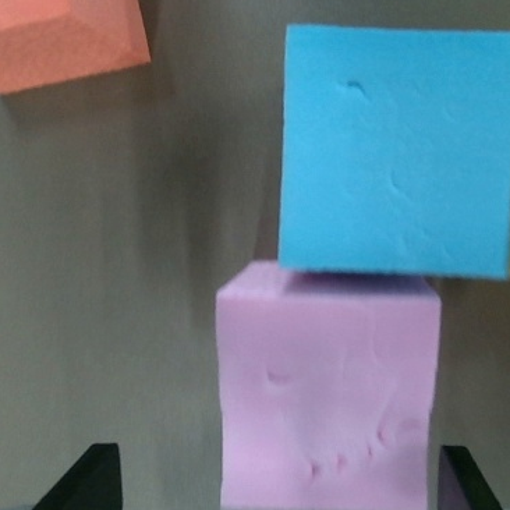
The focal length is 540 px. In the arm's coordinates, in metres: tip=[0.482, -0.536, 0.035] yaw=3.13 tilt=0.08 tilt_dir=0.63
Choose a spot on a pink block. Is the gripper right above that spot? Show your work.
Pink block: pixel (329, 354)
Spot straight below the gripper: (279, 477)
Gap right in the image ≈ 0.016 m
Gap up in the image ≈ 0.043 m
Image right, in the arm's axes = (cos(yaw), sin(yaw)) = (cos(3.13), sin(3.13)) = (-1.000, 0.012)
Image up, in the arm's axes = (-sin(yaw), cos(yaw)) = (-0.012, -1.000)
Move = gap right × image right + gap up × image up = 0.016 × (-1.000, 0.012) + 0.043 × (-0.012, -1.000) = (-0.017, -0.043) m
Target = tip + move = (0.482, -0.536) + (-0.017, -0.043) = (0.465, -0.579) m
Length of the move = √((-0.017)² + (-0.043)²) = 0.046 m
Lined up (within 0.02 m)? 0.046 ≥ 0.02, so no
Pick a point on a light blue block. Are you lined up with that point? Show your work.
Light blue block: pixel (403, 117)
Spot straight below the gripper: (279, 477)
Gap right in the image ≈ 0.034 m
Gap up in the image ≈ 0.103 m
Image right, in the arm's axes = (cos(yaw), sin(yaw)) = (cos(3.13), sin(3.13)) = (-1.000, 0.012)
Image up, in the arm's axes = (-sin(yaw), cos(yaw)) = (-0.012, -1.000)
Move = gap right × image right + gap up × image up = 0.034 × (-1.000, 0.012) + 0.103 × (-0.012, -1.000) = (-0.035, -0.103) m
Target = tip + move = (0.482, -0.536) + (-0.035, -0.103) = (0.447, -0.639) m
Length of the move = √((-0.035)² + (-0.103)²) = 0.109 m
Lined up (within 0.02 m)? 0.109 ≥ 0.02, so no
